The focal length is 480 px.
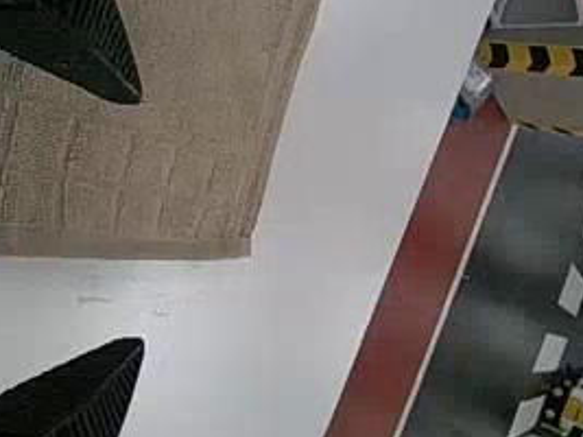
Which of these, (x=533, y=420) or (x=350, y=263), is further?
(x=533, y=420)

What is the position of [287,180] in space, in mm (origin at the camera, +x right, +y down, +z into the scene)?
(-3, -30, 371)

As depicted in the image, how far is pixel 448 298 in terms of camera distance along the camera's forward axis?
298.3 centimetres

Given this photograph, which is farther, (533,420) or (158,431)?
(533,420)

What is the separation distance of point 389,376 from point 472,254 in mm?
1016

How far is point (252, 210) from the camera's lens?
0.329 m

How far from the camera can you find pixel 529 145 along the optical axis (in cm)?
330.7

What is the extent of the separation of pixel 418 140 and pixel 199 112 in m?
0.282

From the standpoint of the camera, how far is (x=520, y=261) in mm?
3980

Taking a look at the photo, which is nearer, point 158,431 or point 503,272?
point 158,431

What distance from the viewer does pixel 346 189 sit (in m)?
0.428

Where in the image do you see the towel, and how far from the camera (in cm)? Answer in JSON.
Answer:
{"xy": [175, 167], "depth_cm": 28.1}

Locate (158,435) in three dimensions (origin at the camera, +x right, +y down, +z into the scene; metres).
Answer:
(-0.093, 0.153, 0.341)

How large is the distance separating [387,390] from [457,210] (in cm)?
111.2

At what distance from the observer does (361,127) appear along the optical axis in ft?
1.379

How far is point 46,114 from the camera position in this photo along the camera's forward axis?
0.223 metres

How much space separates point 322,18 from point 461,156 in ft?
7.835

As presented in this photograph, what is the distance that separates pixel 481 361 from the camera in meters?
3.896
